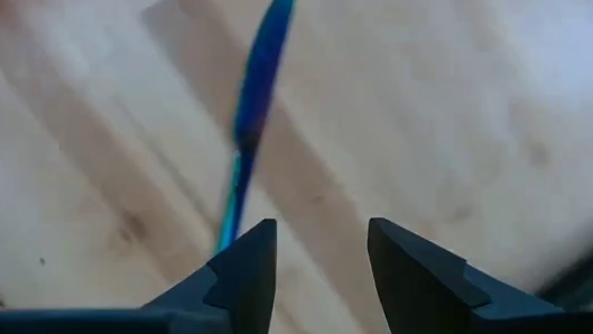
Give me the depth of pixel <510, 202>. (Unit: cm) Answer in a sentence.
Relative to the camera, pixel <510, 202> sits at a depth of 27.7 centimeters.
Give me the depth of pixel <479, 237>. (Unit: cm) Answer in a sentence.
Relative to the camera, pixel <479, 237> sits at a depth of 27.5 centimeters.
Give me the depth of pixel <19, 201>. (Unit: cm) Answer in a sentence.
Relative to the camera, pixel <19, 201> sits at a depth of 22.3 centimeters.
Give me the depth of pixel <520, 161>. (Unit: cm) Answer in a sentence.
Relative to the camera, pixel <520, 161> sits at a depth of 27.5 centimeters.
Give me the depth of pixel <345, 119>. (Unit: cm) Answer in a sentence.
Relative to the camera, pixel <345, 119> sits at a depth of 25.1 centimeters.
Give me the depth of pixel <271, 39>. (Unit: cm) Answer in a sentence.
Relative to the camera, pixel <271, 39> sits at a depth of 23.9 centimeters.
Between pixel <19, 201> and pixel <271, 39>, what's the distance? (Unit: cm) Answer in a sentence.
Taking depth into account, pixel <19, 201> and pixel <271, 39> are 18.9 centimeters apart.
